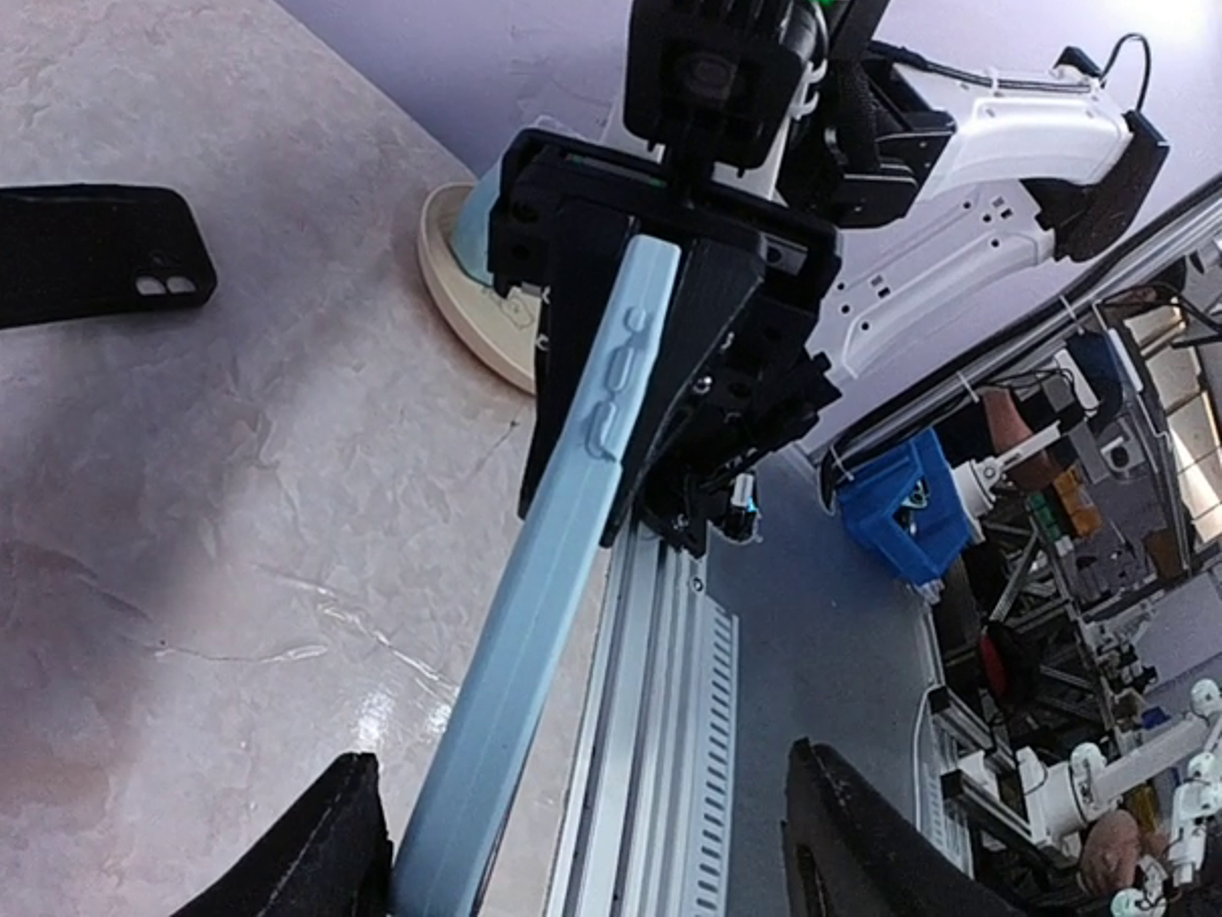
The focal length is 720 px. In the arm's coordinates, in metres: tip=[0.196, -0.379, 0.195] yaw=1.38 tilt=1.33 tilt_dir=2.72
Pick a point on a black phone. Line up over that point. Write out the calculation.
Black phone: pixel (45, 254)
Going straight down, the gripper lands at: (211, 870)
Gap right in the image ≈ -0.164 m
Gap up in the image ≈ 0.209 m
Image right, in the arm's axes = (cos(yaw), sin(yaw)) = (cos(1.38), sin(1.38)) = (0.190, 0.982)
Image up, in the arm's axes = (-sin(yaw), cos(yaw)) = (-0.982, 0.190)
Move = gap right × image right + gap up × image up = -0.164 × (0.190, 0.982) + 0.209 × (-0.982, 0.190) = (-0.236, -0.121) m
New position = tip + move = (0.196, -0.379) + (-0.236, -0.121) = (-0.040, -0.500) m
Length of the move = √((-0.236)² + (-0.121)²) = 0.265 m
Already lined up (within 0.02 m)? 0.265 ≥ 0.02, so no
